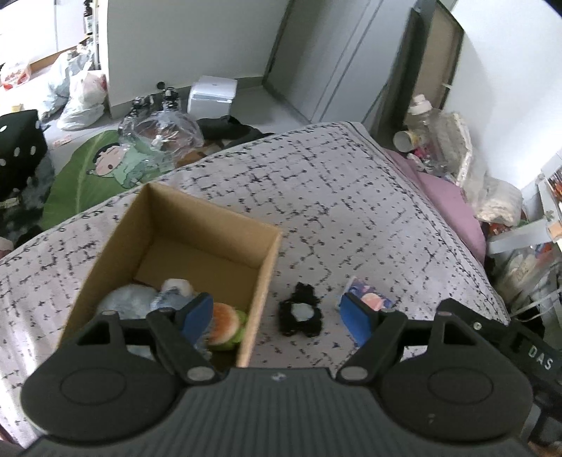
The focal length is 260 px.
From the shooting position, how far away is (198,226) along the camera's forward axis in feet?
0.91

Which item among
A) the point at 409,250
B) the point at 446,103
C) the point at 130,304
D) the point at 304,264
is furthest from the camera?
the point at 446,103

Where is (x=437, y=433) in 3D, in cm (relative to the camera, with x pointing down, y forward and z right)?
(4.1, 3.4, 3.3)

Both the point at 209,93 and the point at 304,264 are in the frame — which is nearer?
the point at 304,264

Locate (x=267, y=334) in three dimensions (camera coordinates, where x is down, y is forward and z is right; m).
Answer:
(0.116, 0.293, -0.012)

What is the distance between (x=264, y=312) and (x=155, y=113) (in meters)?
0.91

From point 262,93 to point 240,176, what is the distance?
1258 millimetres

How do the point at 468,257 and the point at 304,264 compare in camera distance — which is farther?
the point at 468,257

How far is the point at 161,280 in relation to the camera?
283 mm

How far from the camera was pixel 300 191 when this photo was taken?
0.41 meters

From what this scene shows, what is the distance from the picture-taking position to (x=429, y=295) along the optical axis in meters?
0.38

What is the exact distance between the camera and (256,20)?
1.01 meters

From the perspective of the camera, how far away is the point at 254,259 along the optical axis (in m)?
0.30

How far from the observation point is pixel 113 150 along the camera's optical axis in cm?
89.2

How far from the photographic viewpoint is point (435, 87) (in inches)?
26.62

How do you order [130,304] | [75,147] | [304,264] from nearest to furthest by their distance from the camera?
1. [130,304]
2. [304,264]
3. [75,147]

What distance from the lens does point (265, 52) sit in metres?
1.23

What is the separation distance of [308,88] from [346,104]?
258 mm

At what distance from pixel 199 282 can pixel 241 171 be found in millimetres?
187

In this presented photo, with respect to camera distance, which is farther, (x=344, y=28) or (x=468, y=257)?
(x=344, y=28)

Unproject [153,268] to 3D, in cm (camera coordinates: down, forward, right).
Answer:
(4.0, 28.8, -14.9)

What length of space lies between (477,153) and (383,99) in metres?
0.39

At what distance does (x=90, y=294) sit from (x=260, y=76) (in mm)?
1565
